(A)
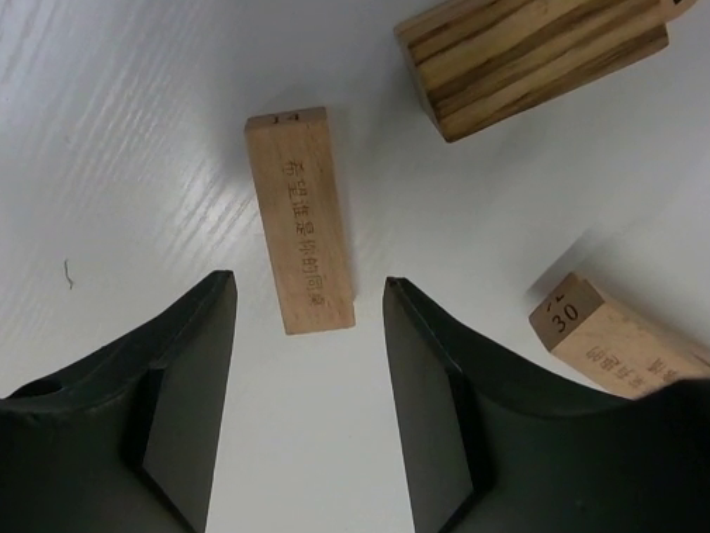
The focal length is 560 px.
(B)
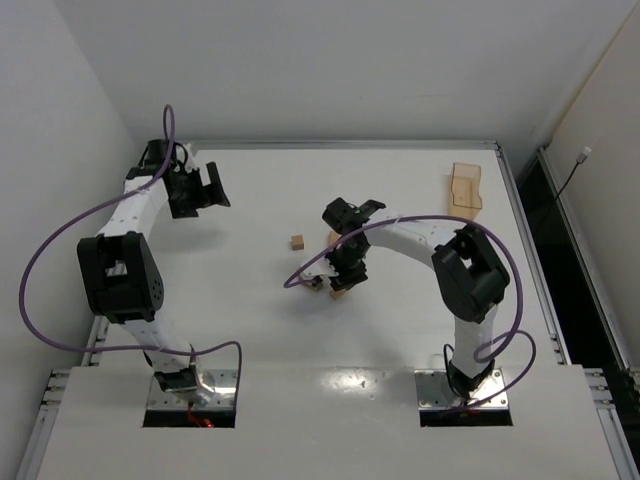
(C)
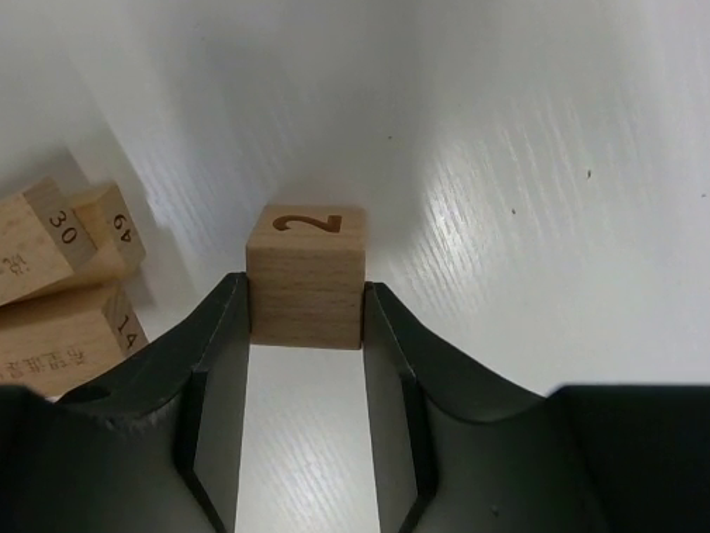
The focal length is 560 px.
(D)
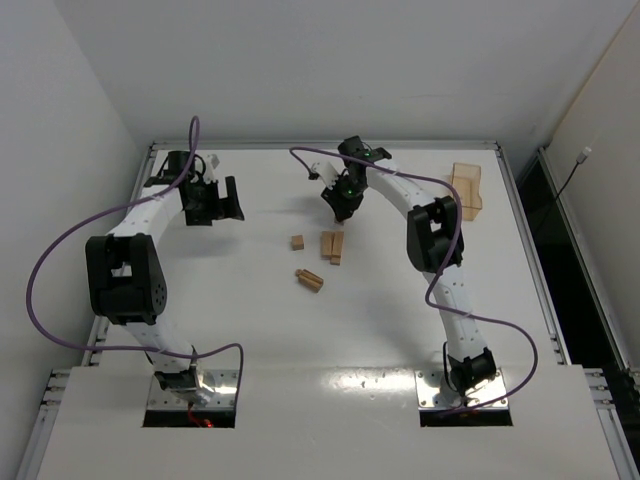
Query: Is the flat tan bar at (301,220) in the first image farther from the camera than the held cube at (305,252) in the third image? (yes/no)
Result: yes
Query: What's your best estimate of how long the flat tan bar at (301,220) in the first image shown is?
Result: 7.5 centimetres
